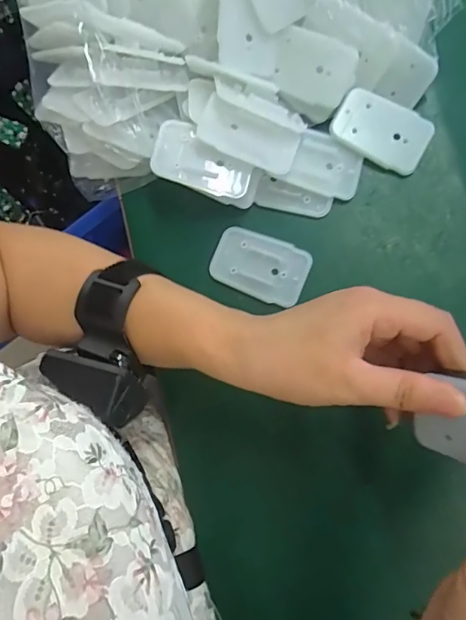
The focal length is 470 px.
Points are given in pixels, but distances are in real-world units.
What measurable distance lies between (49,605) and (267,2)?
14.10 inches

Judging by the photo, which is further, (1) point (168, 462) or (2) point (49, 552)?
(1) point (168, 462)

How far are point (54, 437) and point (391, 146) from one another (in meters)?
0.292

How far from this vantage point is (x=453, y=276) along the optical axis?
0.324 metres

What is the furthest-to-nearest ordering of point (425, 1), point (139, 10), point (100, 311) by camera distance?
point (139, 10) → point (425, 1) → point (100, 311)

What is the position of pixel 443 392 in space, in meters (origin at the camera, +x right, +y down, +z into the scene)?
(0.098, 0.039, 0.219)

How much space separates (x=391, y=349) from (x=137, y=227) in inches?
8.56

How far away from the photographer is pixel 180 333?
25.1 cm

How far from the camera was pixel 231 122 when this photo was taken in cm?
32.5

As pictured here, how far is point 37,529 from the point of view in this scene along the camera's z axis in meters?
0.185

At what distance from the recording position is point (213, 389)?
13.87 inches

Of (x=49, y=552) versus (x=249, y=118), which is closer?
(x=49, y=552)

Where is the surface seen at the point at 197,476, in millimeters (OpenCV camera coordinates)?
(-27, 127, 356)

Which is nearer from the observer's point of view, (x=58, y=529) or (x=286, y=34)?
(x=58, y=529)

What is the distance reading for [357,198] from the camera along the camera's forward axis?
344mm

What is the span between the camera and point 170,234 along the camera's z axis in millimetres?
366

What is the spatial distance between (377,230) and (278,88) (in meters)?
0.125

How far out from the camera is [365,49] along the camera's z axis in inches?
12.85

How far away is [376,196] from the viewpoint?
34.3 centimetres

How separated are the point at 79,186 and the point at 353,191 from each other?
0.222 m

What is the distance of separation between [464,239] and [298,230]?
11.5 cm

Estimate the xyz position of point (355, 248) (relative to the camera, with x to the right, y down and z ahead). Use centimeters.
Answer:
(8.9, -4.5, 33.9)

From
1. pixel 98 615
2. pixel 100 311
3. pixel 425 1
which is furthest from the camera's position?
pixel 425 1
